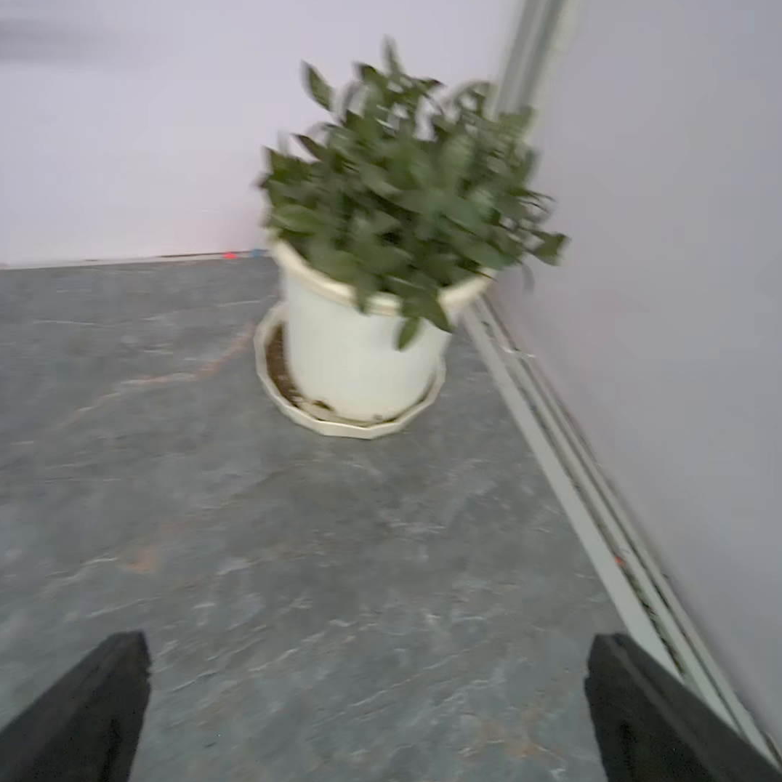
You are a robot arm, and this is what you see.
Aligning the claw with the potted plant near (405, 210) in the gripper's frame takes 0.022 m to the right and 0.049 m up.
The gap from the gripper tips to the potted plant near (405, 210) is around 0.228 m.
